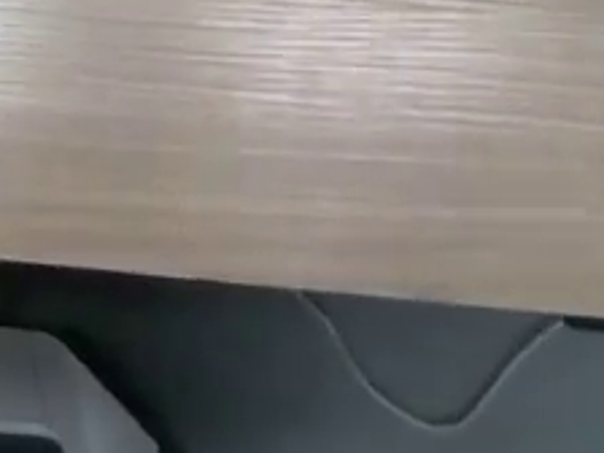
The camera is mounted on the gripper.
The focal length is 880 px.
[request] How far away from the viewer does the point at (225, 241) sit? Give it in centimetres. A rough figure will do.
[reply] around 31 centimetres
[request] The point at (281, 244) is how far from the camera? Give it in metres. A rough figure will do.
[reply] around 0.31 metres
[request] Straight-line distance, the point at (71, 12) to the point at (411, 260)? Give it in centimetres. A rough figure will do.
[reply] around 15 centimetres
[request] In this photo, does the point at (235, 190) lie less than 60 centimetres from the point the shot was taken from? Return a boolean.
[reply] true
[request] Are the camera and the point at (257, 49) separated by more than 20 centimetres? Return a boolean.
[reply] true
